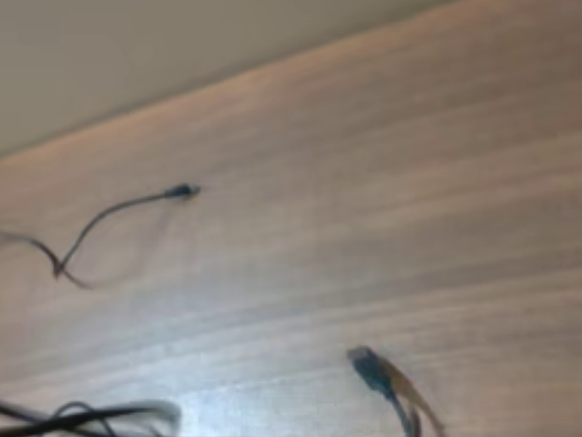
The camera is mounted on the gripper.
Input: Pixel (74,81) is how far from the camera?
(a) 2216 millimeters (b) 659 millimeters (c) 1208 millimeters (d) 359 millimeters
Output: b
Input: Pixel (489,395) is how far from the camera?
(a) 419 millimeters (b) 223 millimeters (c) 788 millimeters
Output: a
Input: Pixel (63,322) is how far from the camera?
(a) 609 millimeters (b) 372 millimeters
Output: a
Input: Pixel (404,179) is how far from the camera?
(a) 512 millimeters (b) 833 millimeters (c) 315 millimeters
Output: a
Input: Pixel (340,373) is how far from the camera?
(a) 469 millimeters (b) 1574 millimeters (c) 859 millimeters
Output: a
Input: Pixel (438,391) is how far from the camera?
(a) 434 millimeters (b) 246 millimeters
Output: a
